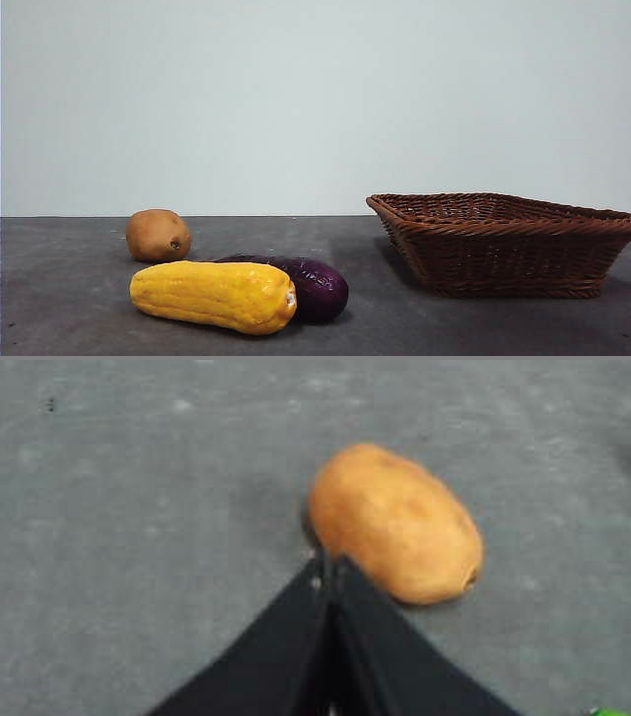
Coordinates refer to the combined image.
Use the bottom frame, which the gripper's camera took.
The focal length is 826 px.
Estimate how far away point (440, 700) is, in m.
0.086
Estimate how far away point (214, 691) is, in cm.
8.8
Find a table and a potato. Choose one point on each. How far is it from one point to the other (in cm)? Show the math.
Table: pixel (4, 431), depth ≈ 45.8 cm
Potato: pixel (394, 521), depth ≈ 37.7 cm
Difference across the image ≈ 21.2 cm
Depth difference = 45.8 - 37.7 = 8.1 cm
Distance = √(difference across the image² + depth difference²) = √(21.2² + 8.1²) = 22.7 cm
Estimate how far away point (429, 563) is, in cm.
37.4
